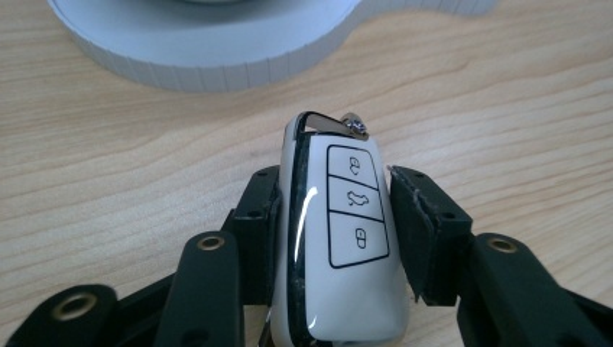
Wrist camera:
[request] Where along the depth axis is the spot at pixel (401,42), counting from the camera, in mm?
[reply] 171 millimetres
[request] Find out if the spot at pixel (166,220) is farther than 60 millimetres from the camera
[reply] Yes
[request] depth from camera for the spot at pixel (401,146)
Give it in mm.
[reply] 140 millimetres
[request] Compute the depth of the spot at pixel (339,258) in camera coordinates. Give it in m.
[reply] 0.081 metres
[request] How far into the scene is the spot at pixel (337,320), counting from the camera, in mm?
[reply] 74 millimetres
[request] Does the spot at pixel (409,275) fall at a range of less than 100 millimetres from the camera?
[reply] Yes
